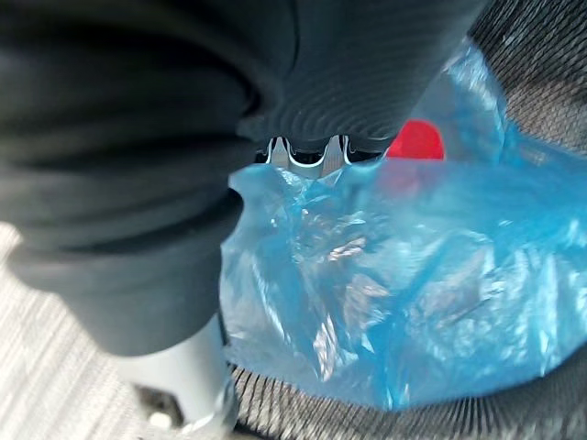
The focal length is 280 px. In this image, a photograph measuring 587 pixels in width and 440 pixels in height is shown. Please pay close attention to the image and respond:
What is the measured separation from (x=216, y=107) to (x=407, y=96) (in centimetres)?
5.5

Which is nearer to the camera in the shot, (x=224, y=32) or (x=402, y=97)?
(x=224, y=32)

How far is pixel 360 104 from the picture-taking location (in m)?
0.077

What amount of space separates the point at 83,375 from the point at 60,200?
2.589 feet

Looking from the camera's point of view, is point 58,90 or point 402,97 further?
point 402,97

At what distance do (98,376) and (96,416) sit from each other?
0.077 m

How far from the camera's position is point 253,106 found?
0.203ft

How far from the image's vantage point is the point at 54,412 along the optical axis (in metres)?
0.647

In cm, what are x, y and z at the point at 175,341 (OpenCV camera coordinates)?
(-2.6, 2.6, 6.7)

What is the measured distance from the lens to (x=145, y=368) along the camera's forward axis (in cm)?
6.8

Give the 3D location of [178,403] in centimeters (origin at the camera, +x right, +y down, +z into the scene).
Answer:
(-2.9, 4.7, 7.7)

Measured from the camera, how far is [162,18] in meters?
0.036

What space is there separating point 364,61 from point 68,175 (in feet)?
0.195

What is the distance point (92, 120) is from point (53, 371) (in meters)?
0.954

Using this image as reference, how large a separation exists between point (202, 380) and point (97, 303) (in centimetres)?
3.8

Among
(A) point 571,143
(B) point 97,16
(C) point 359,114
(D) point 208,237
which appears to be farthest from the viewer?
(A) point 571,143

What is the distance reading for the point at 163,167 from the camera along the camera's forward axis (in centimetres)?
4.8

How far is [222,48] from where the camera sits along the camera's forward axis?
4.2cm

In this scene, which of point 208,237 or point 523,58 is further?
point 523,58

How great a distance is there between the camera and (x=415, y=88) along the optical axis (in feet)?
0.242

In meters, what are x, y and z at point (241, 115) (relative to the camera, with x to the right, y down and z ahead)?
(-0.010, -0.026, 0.061)

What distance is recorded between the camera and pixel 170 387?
73mm

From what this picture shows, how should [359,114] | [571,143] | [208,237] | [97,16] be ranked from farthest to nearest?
[571,143], [359,114], [208,237], [97,16]
